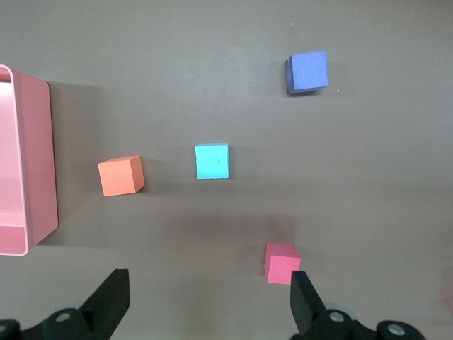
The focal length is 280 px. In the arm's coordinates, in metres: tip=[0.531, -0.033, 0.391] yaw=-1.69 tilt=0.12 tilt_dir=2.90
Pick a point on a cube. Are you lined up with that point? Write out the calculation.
Cube: at (122, 173)
Spot straight below the gripper: (225, 168)
Offset right in the picture: about -0.189 m
Offset up in the picture: about -0.005 m
Picture right, in the arm's axes = (cos(yaw), sin(yaw)) = (cos(-1.69), sin(-1.69)) = (-0.119, -0.993)
Picture up, in the arm's axes = (-sin(yaw), cos(yaw)) = (0.993, -0.119)
Move = offset right * picture right + offset up * picture up = -0.189 * (-0.119, -0.993) + (-0.005) * (0.993, -0.119) = (0.018, 0.188) m
Goal = tip + move = (0.531, -0.033) + (0.018, 0.188) = (0.549, 0.155) m
Length of the move = sqrt(0.018^2 + 0.188^2) = 0.189 m
Lined up (within 0.02 m)? 0.189 >= 0.02, so no
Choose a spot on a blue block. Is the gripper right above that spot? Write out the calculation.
Blue block: at (306, 69)
Spot straight below the gripper: (225, 168)
Offset right in the picture: about 0.141 m
Offset up in the picture: about 0.169 m
Picture right, in the arm's axes = (cos(yaw), sin(yaw)) = (cos(-1.69), sin(-1.69)) = (-0.119, -0.993)
Picture up, in the arm's axes = (-sin(yaw), cos(yaw)) = (0.993, -0.119)
Move = offset right * picture right + offset up * picture up = 0.141 * (-0.119, -0.993) + 0.169 * (0.993, -0.119) = (0.151, -0.160) m
Goal = tip + move = (0.531, -0.033) + (0.151, -0.160) = (0.682, -0.193) m
Length of the move = sqrt(0.151^2 + (-0.160)^2) = 0.220 m
Lined up (within 0.02 m)? 0.220 >= 0.02, so no
